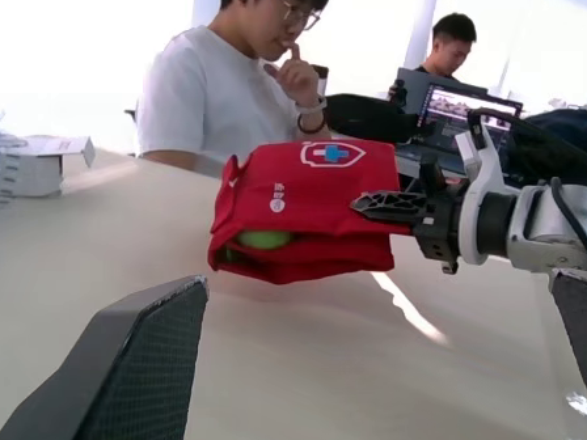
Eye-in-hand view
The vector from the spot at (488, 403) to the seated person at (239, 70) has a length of 0.836 meters.
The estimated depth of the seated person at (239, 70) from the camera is 1.026 meters.
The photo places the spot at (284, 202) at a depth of 0.428 meters.
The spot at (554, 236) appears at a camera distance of 0.325 meters.
